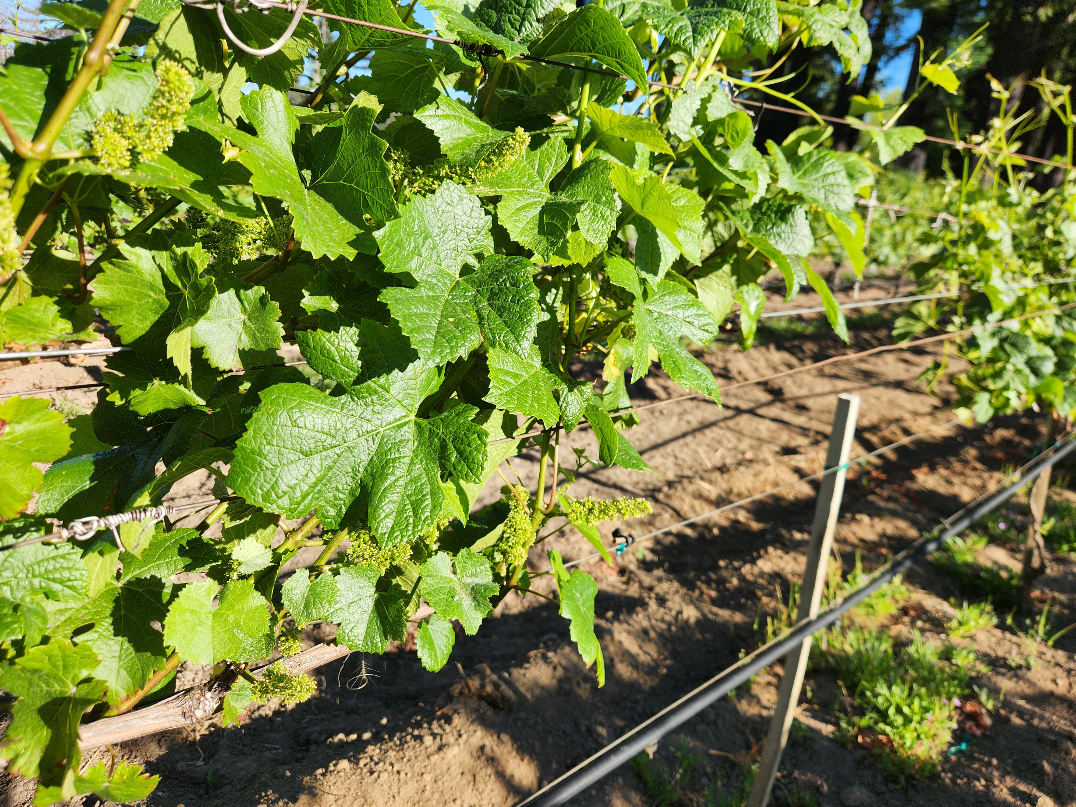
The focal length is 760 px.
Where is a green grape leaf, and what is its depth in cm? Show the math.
Position in the image: (346, 452)
Endpoints: (236, 454), (483, 456)
Span in pixels = √((483 − 236)² + (456 − 454)²) = 247 px
Physical span ≈ 12.8 cm
Depth = focal length × physical span / span in pixels = 760 × 12.8 / 247 = 39.4 cm
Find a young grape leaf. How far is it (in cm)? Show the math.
Position in the image: (452, 292)
Endpoints: (409, 204), (519, 352)
Span in pixels = √((519 − 409)² + (352 − 204)²) = 184 px
Physical span ≈ 9.3 cm
Depth = focal length × physical span / span in pixels = 760 × 9.3 / 184 = 38.4 cm
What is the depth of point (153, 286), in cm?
39.8
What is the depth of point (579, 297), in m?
0.510
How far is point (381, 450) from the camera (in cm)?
40.3
